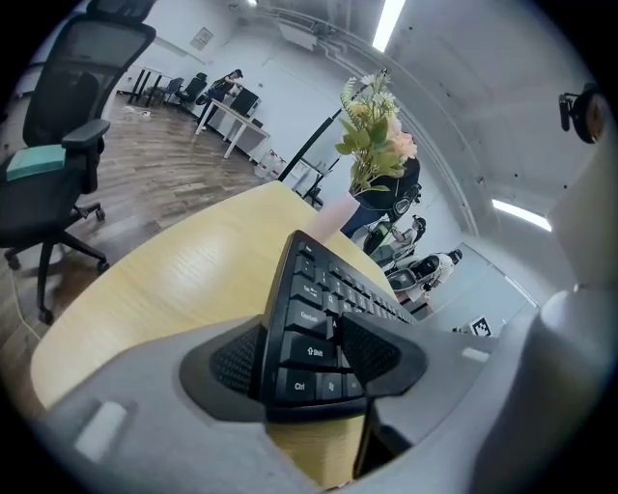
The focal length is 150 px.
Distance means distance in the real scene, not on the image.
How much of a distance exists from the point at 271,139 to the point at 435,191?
3966 millimetres

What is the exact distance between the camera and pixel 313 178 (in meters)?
3.022

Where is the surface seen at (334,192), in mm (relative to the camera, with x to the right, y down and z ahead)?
(536, -1127, 2983)

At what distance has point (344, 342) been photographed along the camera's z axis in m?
0.089

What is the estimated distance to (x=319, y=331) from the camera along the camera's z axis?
87 millimetres

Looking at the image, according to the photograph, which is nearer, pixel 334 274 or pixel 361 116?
pixel 334 274

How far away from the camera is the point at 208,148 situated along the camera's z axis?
2.057m

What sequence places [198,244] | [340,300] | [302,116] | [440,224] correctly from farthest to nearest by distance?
[440,224], [302,116], [198,244], [340,300]

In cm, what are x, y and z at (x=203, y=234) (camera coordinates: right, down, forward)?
(-12.7, -1.2, 15.2)

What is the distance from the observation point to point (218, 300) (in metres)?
0.117

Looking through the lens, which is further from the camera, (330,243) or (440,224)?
(440,224)

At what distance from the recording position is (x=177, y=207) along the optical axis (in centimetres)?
95.3

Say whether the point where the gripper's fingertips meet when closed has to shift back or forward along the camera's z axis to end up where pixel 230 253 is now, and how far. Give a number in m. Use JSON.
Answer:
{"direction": "forward", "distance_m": 0.054}

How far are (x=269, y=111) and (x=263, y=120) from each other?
0.825 ft

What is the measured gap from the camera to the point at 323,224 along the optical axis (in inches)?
11.78

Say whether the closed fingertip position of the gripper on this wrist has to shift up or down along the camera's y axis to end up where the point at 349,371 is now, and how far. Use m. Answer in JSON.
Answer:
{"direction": "down", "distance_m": 0.036}

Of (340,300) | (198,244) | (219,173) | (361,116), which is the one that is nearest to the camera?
(340,300)

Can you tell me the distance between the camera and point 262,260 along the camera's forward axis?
19.3 cm

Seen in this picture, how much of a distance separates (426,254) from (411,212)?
1.309m

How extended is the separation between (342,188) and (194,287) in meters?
3.176

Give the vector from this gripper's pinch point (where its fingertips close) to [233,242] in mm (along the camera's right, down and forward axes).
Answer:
(-107, -57, 68)

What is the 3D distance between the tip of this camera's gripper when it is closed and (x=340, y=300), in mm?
19

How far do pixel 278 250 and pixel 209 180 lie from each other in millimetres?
1916

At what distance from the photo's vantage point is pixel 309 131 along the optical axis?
2.665m

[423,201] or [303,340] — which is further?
[423,201]

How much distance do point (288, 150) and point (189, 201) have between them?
2560mm

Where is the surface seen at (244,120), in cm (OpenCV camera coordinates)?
(-118.0, -229.5, 205.3)
